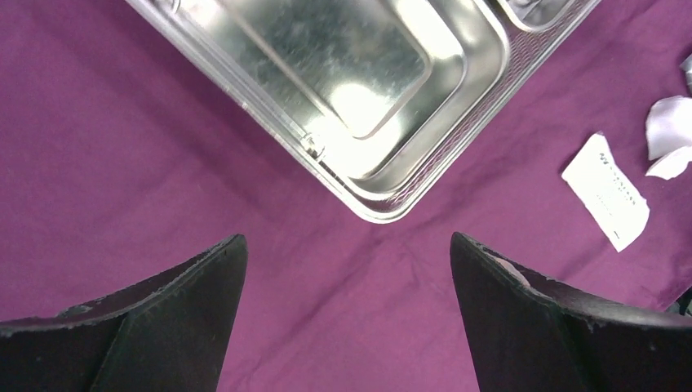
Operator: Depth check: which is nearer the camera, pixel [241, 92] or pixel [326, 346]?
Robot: pixel [241, 92]
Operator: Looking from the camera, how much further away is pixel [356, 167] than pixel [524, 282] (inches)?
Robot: 7.6 inches
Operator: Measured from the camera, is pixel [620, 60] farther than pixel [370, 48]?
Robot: yep
